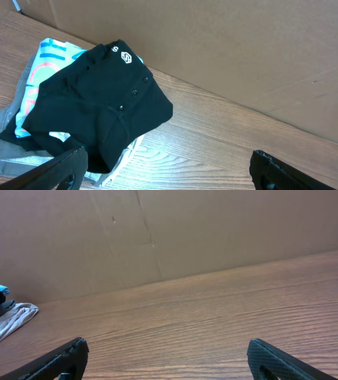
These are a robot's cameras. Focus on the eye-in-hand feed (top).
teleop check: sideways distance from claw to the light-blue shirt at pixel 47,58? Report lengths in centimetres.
Probably 22.5 cm left.
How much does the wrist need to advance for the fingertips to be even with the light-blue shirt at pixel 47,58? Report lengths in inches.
9.5 in or so.
